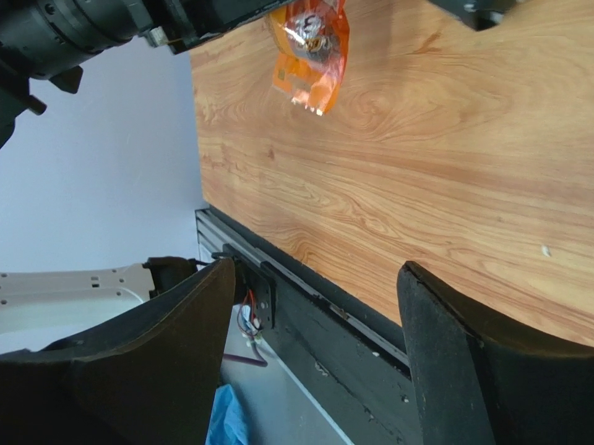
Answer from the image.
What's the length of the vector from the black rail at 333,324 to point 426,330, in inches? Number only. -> 12.1
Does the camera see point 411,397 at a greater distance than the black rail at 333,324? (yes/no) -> No.
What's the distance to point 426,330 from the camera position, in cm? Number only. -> 10.5
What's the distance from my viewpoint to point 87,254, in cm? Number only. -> 81.0
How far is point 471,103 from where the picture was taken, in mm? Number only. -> 222
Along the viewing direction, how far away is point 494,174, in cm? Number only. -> 21.5
